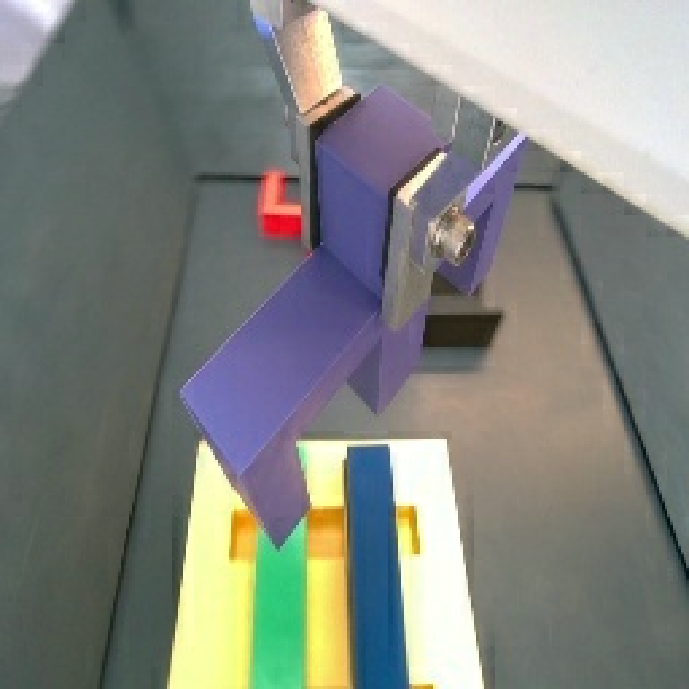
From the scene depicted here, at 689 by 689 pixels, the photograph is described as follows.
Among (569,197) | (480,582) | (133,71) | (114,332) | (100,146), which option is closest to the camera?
(480,582)

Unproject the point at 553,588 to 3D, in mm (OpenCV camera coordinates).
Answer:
(203, 169, 391)

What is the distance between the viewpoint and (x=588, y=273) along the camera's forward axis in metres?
0.566

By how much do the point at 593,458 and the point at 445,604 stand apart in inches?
9.18

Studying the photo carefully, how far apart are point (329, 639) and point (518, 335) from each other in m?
0.356

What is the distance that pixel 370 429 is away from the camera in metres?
0.459

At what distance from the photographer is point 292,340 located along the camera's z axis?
15.4 cm

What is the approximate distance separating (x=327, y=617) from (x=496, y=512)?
0.197 m

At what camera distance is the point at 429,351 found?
1.664ft

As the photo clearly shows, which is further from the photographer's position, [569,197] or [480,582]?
[569,197]

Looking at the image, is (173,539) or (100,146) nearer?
(173,539)

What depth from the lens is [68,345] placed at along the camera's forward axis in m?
0.396

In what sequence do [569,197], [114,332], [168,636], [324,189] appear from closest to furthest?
[324,189]
[168,636]
[114,332]
[569,197]

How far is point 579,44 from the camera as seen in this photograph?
2.37 inches

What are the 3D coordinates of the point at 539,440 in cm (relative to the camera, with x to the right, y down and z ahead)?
(22.2, 7.6, 45.9)

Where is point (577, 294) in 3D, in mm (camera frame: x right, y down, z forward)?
(319, -53, 555)

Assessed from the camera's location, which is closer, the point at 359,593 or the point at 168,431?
the point at 359,593

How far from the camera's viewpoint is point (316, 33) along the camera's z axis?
133mm

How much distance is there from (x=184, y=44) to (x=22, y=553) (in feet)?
1.732

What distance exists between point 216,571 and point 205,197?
1.386ft

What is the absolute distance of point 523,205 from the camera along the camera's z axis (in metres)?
0.632

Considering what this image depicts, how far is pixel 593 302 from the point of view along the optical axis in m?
0.548

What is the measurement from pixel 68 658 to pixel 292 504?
27.4 cm
